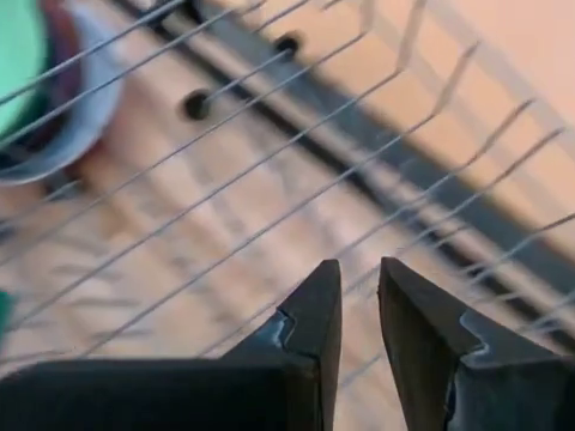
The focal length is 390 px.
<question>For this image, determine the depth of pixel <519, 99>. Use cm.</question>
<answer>Roughly 46.1 centimetres</answer>
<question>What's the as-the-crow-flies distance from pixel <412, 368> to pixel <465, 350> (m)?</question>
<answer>Roughly 0.021 metres</answer>
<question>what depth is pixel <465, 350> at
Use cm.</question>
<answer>Roughly 5.8 centimetres</answer>
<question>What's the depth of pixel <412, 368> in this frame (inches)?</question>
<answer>Roughly 3.0 inches</answer>
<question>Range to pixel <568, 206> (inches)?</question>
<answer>Roughly 16.5 inches</answer>
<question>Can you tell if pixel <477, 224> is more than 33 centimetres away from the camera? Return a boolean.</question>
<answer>True</answer>
